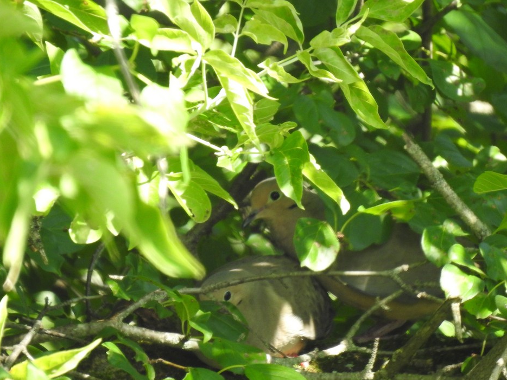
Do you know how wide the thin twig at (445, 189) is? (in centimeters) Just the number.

1.0

